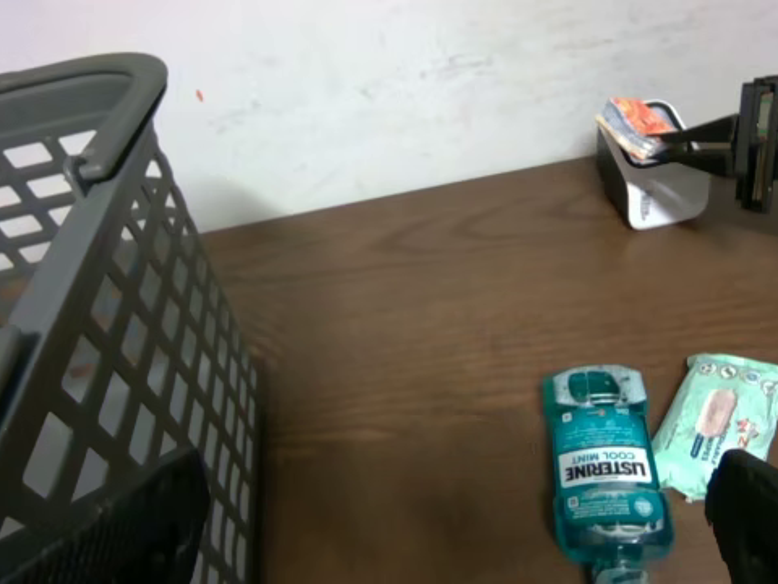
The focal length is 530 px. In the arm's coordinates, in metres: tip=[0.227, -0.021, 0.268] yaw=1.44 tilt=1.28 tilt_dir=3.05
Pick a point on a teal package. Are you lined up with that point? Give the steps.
Teal package: at (735, 396)
Where the gripper would land, going straight down: below the picture
Error right in the picture ≈ 0.172 m
Error up in the picture ≈ 0.175 m
Picture right, in the arm's axes = (cos(yaw), sin(yaw)) = (cos(1.44), sin(1.44)) = (0.130, 0.991)
Picture up, in the arm's axes = (-sin(yaw), cos(yaw)) = (-0.991, 0.130)
Move = error right · picture right + error up · picture up = 0.172 · (0.130, 0.991) + 0.175 · (-0.991, 0.130) = (-0.151, 0.193) m
Target = tip + move = (0.227, -0.021) + (-0.151, 0.193) = (0.076, 0.172) m
Length of the move = √((-0.151)² + 0.193²) = 0.245 m
Lined up (within 0.02 m)? 0.245 ≥ 0.02, so no
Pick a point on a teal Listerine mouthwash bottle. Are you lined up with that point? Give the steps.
Teal Listerine mouthwash bottle: at (613, 519)
Where the gripper would land, going straight down: below the picture
Error right in the picture ≈ 0.069 m
Error up in the picture ≈ 0.092 m
Picture right, in the arm's axes = (cos(yaw), sin(yaw)) = (cos(1.44), sin(1.44)) = (0.130, 0.991)
Picture up, in the arm's axes = (-sin(yaw), cos(yaw)) = (-0.991, 0.130)
Move = error right · picture right + error up · picture up = 0.069 · (0.130, 0.991) + 0.092 · (-0.991, 0.130) = (-0.082, 0.080) m
Target = tip + move = (0.227, -0.021) + (-0.082, 0.080) = (0.145, 0.059) m
Length of the move = √((-0.082)² + 0.080²) = 0.115 m
Lined up (within 0.02 m)? 0.115 ≥ 0.02, so no
